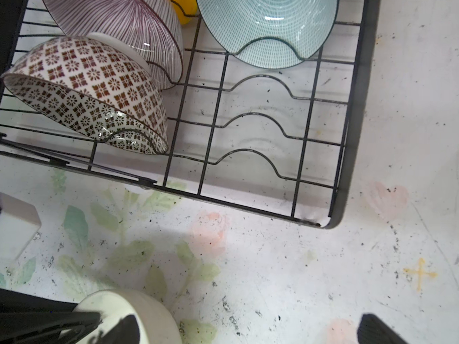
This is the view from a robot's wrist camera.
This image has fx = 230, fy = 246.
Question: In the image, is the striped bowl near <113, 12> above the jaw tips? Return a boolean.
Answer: true

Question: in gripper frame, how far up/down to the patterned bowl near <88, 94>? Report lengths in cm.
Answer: 7.7cm up

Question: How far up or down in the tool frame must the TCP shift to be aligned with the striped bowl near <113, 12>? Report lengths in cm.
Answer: 13.9cm up

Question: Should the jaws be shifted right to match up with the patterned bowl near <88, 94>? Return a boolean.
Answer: false

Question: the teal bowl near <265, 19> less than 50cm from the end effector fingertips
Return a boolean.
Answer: true

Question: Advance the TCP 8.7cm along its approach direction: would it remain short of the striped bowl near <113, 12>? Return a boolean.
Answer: true

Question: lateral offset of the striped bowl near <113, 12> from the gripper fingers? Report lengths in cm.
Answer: 13.1cm left

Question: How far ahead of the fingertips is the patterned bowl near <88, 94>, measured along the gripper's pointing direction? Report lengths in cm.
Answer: 9.7cm

